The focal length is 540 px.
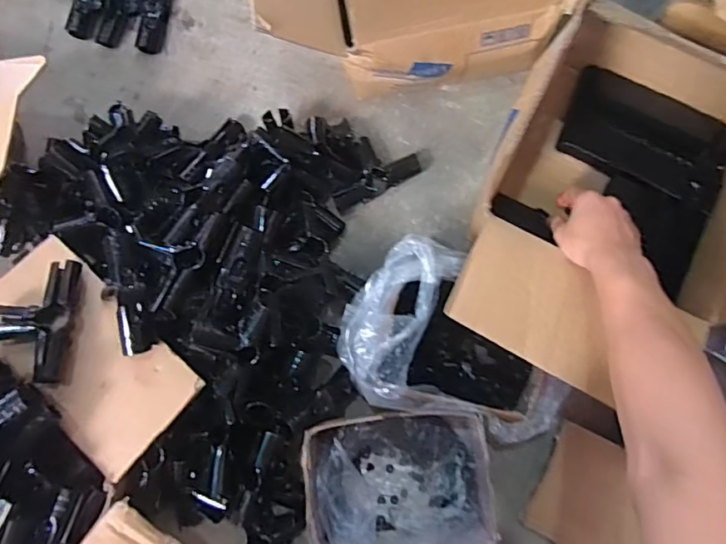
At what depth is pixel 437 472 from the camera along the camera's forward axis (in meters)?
0.69

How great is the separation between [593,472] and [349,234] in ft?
1.41

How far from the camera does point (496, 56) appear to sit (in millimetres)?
717

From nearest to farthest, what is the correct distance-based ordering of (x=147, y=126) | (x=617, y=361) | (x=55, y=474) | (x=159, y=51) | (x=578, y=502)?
1. (x=617, y=361)
2. (x=55, y=474)
3. (x=578, y=502)
4. (x=147, y=126)
5. (x=159, y=51)

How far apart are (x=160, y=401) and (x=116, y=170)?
12.23 inches

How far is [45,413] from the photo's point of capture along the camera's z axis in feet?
1.85

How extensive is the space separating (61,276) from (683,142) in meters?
0.79

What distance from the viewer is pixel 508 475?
27.97 inches

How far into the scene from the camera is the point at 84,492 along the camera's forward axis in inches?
22.95

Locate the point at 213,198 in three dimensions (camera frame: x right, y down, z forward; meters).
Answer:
(-0.180, -0.091, 0.651)

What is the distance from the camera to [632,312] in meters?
0.47

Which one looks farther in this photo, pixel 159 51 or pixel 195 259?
pixel 159 51

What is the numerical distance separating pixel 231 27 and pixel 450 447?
2.284ft

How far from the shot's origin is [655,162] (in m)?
0.74

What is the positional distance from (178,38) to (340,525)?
722mm

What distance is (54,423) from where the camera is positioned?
1.876 feet

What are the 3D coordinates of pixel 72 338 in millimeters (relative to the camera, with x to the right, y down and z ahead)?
(-322, 72, 612)

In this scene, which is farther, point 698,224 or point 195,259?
point 698,224

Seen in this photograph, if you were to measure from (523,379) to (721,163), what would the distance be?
1.295 feet

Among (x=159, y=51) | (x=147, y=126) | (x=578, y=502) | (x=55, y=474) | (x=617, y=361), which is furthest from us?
(x=159, y=51)

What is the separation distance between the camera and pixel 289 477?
68.3 cm

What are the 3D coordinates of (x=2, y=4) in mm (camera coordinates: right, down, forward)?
(-578, -430, 844)

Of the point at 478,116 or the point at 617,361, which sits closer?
the point at 617,361
